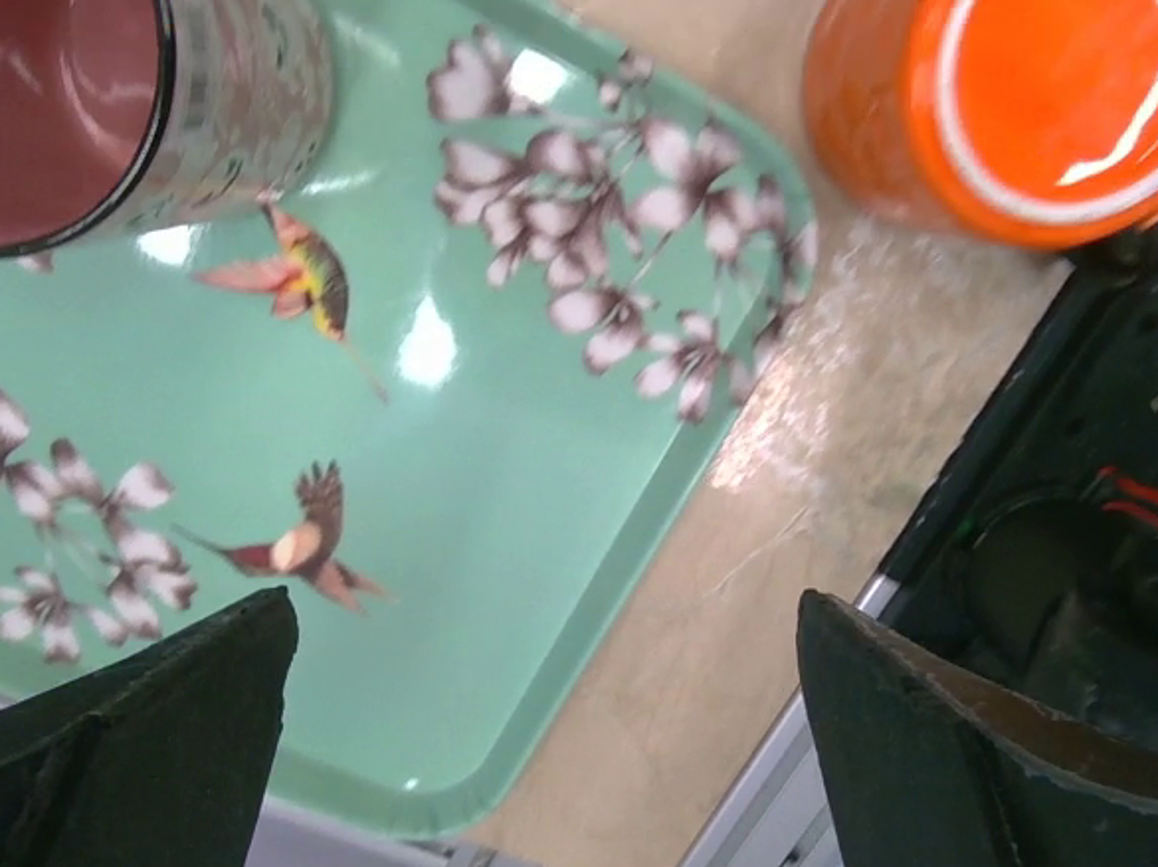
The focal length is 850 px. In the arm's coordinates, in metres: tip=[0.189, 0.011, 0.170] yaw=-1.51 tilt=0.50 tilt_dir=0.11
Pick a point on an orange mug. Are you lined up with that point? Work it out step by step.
Orange mug: pixel (1024, 111)
Where the gripper would land: (576, 388)
Gap right in the picture ≈ 0.105 m
Gap up in the picture ≈ 0.088 m
Picture right, in the arm's axes = (cos(yaw), sin(yaw)) = (cos(-1.51), sin(-1.51)) = (0.061, -0.998)
Picture up, in the arm's axes = (-sin(yaw), cos(yaw)) = (0.998, 0.061)
Move = gap right · picture right + gap up · picture up = 0.105 · (0.061, -0.998) + 0.088 · (0.998, 0.061) = (0.094, -0.099) m
Target = tip + move = (0.189, 0.011) + (0.094, -0.099) = (0.283, -0.088) m
Length of the move = √(0.094² + (-0.099)²) = 0.137 m
Lined up (within 0.02 m)? 0.137 ≥ 0.02, so no
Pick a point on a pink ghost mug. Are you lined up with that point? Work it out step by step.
Pink ghost mug: pixel (2, 121)
Where the gripper would land: (576, 388)
Gap right in the picture ≈ -0.151 m
Gap up in the picture ≈ 0.083 m
Picture right, in the arm's axes = (cos(yaw), sin(yaw)) = (cos(-1.51), sin(-1.51)) = (0.061, -0.998)
Picture up, in the arm's axes = (-sin(yaw), cos(yaw)) = (0.998, 0.061)
Move = gap right · picture right + gap up · picture up = -0.151 · (0.061, -0.998) + 0.083 · (0.998, 0.061) = (0.074, 0.156) m
Target = tip + move = (0.189, 0.011) + (0.074, 0.156) = (0.263, 0.167) m
Length of the move = √(0.074² + 0.156²) = 0.173 m
Lined up (within 0.02 m)? 0.173 ≥ 0.02, so no
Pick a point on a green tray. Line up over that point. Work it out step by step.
Green tray: pixel (14, 418)
Where the gripper would land: (576, 388)
Gap right in the picture ≈ -0.199 m
Gap up in the picture ≈ -0.012 m
Picture right, in the arm's axes = (cos(yaw), sin(yaw)) = (cos(-1.51), sin(-1.51)) = (0.061, -0.998)
Picture up, in the arm's axes = (-sin(yaw), cos(yaw)) = (0.998, 0.061)
Move = gap right · picture right + gap up · picture up = -0.199 · (0.061, -0.998) + (-0.012) · (0.998, 0.061) = (-0.024, 0.198) m
Target = tip + move = (0.189, 0.011) + (-0.024, 0.198) = (0.165, 0.209) m
Length of the move = √((-0.024)² + 0.198²) = 0.199 m
Lined up to begin with (within 0.02 m)? 0.199 ≥ 0.02, so no
